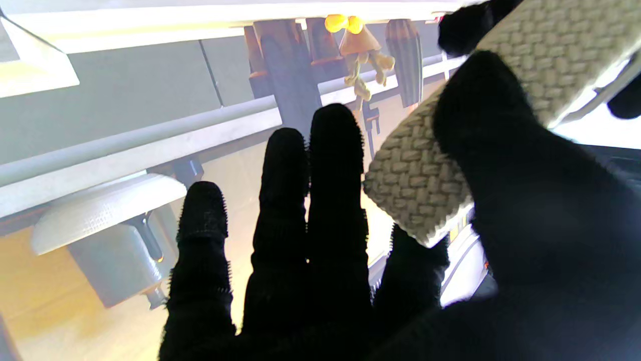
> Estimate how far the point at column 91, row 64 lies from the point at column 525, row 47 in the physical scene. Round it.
0.37 m
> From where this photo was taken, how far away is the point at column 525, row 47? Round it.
0.09 m
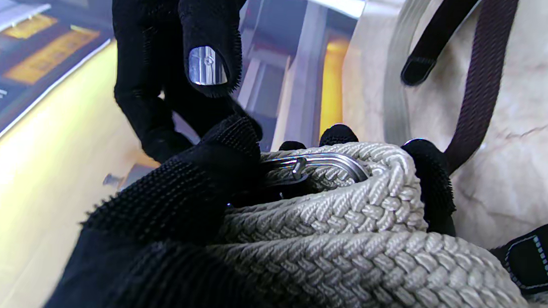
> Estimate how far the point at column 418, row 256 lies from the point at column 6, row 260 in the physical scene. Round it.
0.52 m
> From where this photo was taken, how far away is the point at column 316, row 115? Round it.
0.70 m
